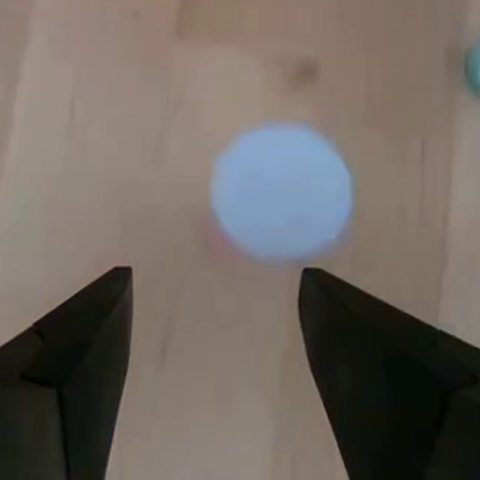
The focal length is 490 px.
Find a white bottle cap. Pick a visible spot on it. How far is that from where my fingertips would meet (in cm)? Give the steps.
Where the fingertips would meet: pixel (215, 299), depth: about 11.0 cm
White bottle cap: pixel (281, 192), depth: about 14.7 cm
Ahead = object depth - fingertip depth = 14.7 - 11.0 = 3.7 cm
Right of the fingertips: about 2.3 cm
Down from the fingertips: about -2.5 cm
Straight-line distance = sqrt(ahead^2 + right^2 + down^2) = sqrt(3.7^2 + 2.3^2 + (-2.5)^2) = 5.0 cm
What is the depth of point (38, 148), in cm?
14.8
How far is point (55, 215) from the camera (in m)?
0.146
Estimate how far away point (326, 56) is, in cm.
15.4
